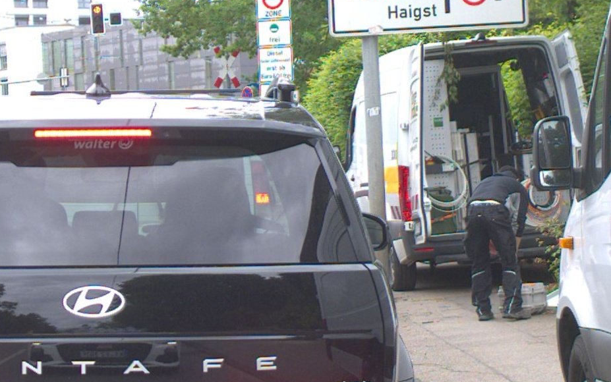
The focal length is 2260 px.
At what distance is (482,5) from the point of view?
22943mm

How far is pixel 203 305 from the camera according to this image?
606 centimetres

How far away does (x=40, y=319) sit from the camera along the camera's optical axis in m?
5.99

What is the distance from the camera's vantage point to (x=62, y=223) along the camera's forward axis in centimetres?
796

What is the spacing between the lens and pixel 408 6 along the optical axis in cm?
2303

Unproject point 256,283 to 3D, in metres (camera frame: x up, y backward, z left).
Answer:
(-0.25, -6.10, 0.13)

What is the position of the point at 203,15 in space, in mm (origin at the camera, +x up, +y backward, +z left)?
(5015, -64753, 2910)

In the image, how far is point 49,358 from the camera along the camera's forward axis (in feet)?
18.8

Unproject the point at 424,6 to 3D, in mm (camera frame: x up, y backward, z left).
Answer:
(1863, -23013, -1200)

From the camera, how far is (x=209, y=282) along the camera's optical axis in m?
6.01

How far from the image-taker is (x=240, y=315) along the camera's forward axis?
602 cm

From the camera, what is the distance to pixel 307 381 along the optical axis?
19.7 feet

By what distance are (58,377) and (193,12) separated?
5827 centimetres
